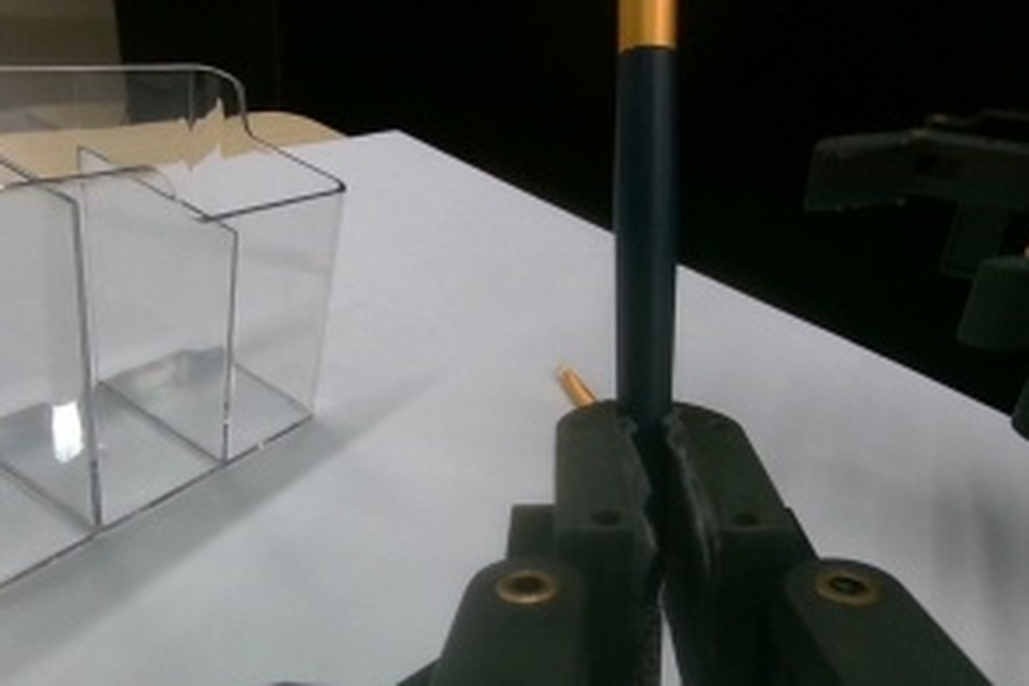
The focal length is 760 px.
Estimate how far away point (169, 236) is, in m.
0.172
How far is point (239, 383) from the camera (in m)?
0.220
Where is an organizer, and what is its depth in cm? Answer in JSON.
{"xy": [82, 239], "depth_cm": 15.3}
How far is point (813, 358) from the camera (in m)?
0.436
